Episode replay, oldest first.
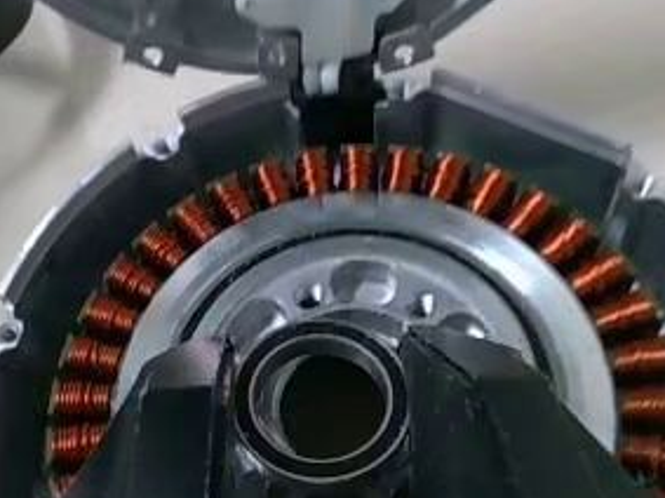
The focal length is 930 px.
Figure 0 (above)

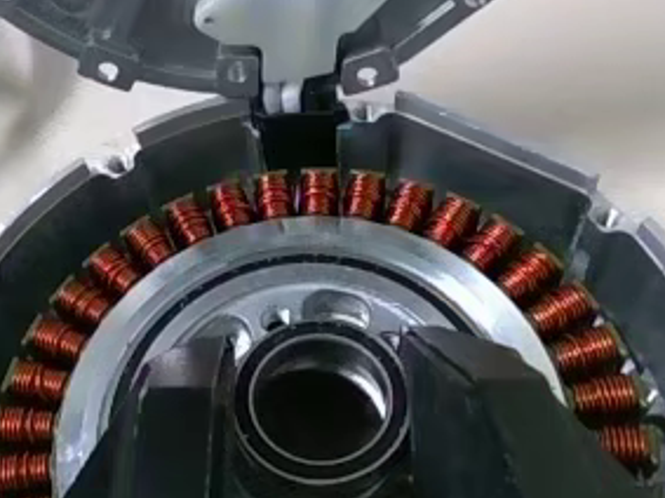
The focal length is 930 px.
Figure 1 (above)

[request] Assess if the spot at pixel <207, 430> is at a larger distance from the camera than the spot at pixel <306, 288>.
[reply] No
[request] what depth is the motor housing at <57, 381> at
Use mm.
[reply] 109
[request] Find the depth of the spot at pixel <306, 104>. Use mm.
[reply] 122
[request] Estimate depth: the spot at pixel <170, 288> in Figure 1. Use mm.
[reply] 112
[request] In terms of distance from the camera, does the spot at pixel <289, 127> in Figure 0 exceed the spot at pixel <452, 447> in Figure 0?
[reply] Yes
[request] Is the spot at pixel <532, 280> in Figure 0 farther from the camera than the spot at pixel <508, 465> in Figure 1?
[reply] Yes
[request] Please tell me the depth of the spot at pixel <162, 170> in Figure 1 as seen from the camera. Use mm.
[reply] 122
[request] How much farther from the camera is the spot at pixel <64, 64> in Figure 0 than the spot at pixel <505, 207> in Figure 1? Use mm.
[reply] 50
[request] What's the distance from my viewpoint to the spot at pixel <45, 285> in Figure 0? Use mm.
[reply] 115
